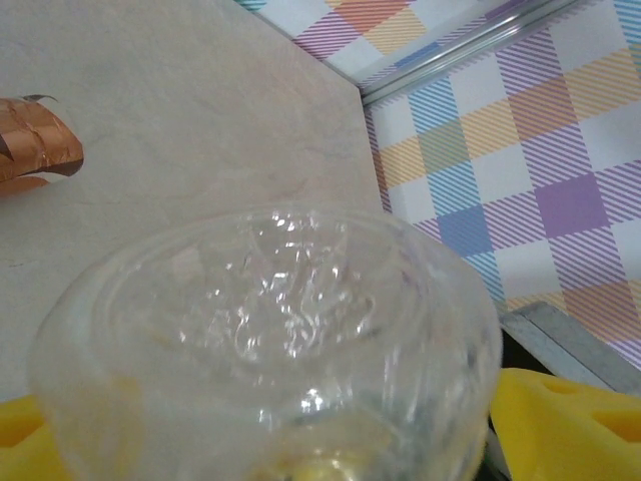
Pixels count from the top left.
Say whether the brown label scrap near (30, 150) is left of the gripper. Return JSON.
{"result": true}
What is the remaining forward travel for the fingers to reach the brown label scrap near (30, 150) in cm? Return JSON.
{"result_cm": 16.5}
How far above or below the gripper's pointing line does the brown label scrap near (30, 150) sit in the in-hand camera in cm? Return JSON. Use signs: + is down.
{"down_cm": -1.9}
